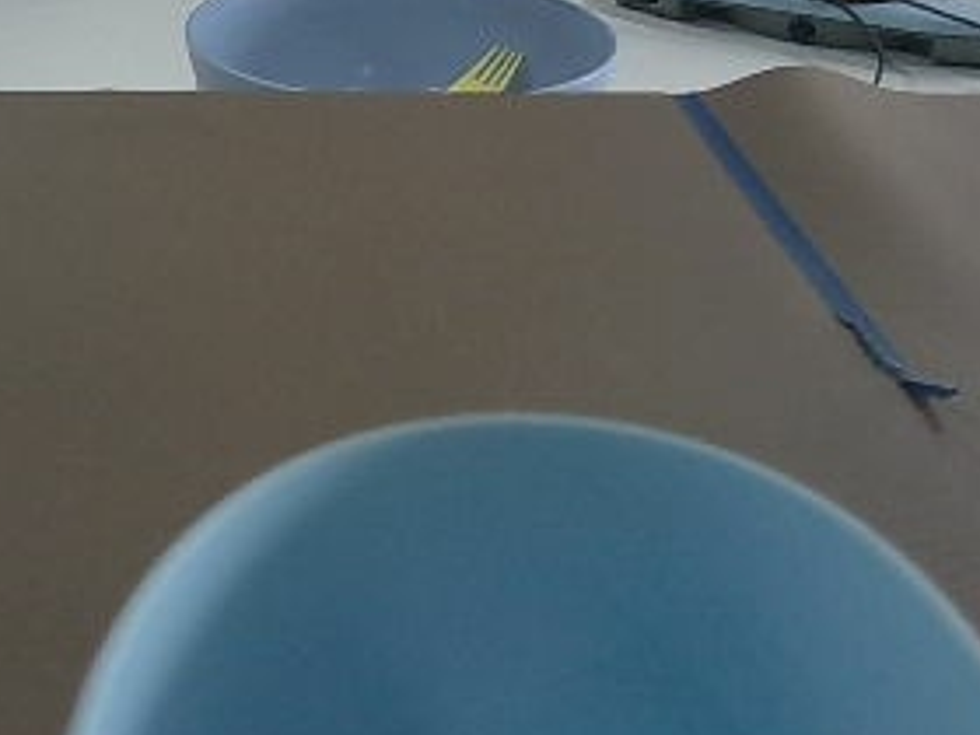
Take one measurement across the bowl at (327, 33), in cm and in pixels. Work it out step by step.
True span ≈ 19.6 cm
Edge pixels: (187, 33), (610, 33)
Span in the image = 610 - 187 = 423 px
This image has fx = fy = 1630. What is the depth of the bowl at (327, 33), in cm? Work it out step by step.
Depth = focal length · true span / span in the image = 1630 · 19.6 / 423 = 75.5 cm
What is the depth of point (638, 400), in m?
0.430
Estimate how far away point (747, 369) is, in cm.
44.8
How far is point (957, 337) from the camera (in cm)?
47.0
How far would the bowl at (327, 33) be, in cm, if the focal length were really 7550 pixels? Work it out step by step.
Depth = focal length · true span / span in the image = 7550 · 19.6 / 423 = 349.8 cm
